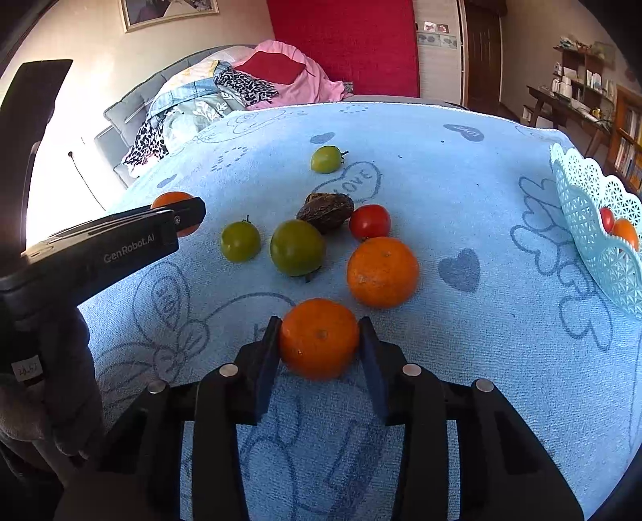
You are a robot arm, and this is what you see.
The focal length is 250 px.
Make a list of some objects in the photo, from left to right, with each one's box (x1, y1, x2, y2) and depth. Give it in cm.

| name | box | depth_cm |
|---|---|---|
| green tomato | [220, 220, 261, 263] | 16.4 |
| red cushion | [234, 51, 306, 85] | 131.1 |
| pink blanket | [247, 40, 349, 110] | 144.7 |
| green tomato | [270, 220, 325, 277] | 13.8 |
| dark brown dried fruit | [297, 194, 354, 234] | 15.3 |
| green tomato | [311, 145, 343, 174] | 22.5 |
| red cherry tomato | [349, 204, 391, 240] | 15.3 |

